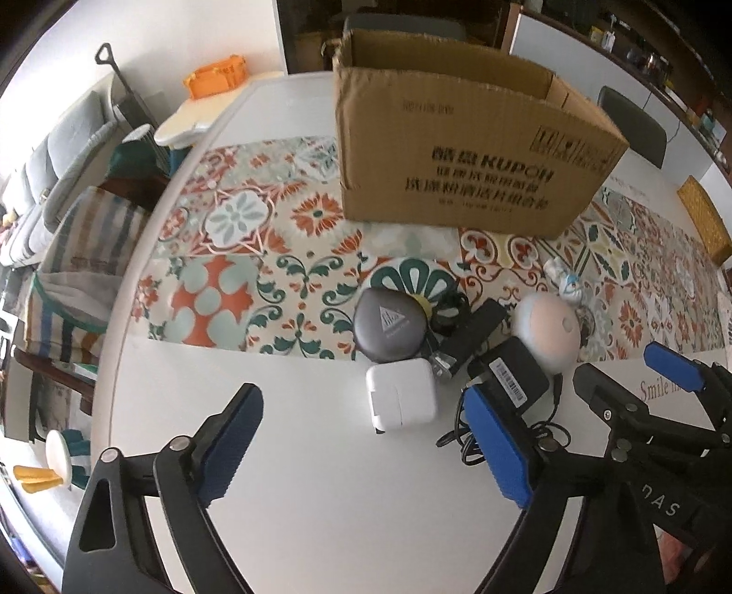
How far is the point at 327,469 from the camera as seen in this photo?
177 millimetres

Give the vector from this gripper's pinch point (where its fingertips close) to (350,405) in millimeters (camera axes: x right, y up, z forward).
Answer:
(-9, -34, 65)

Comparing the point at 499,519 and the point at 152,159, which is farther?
the point at 152,159

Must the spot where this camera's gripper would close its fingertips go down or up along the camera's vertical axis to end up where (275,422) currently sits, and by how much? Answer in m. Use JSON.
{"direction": "down", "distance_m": 0.049}

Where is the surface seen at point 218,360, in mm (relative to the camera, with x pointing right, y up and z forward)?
(-119, -41, 208)

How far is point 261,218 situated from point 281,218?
0.074ft

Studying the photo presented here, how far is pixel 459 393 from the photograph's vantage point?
19.7cm

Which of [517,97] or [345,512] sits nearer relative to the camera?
[517,97]

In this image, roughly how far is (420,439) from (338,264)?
0.515 ft

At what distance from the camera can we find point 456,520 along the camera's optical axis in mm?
159

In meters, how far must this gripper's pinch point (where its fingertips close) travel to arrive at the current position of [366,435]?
0.079

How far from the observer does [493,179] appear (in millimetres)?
186

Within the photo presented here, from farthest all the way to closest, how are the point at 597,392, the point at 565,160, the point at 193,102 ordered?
1. the point at 193,102
2. the point at 565,160
3. the point at 597,392

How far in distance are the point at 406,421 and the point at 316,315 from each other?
0.108 m

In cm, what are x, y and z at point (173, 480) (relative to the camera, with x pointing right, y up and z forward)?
(-5.0, -4.5, 5.1)

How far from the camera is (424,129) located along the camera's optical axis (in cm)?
15.2

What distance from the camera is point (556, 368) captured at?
0.179m

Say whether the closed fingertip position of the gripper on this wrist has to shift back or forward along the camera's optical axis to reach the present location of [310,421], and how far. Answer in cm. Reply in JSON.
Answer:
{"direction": "forward", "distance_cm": 6.1}

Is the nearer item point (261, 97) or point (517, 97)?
point (517, 97)

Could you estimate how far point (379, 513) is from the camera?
164mm

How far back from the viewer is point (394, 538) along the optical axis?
0.509ft

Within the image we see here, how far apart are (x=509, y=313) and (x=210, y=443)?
0.768ft

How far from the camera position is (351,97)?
0.431 feet

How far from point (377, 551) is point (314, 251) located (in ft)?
0.837

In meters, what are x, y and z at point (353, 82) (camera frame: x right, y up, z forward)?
(-0.006, 0.130, 0.122)

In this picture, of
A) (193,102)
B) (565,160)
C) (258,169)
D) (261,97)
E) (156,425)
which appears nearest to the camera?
(565,160)

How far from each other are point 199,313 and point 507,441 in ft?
0.813
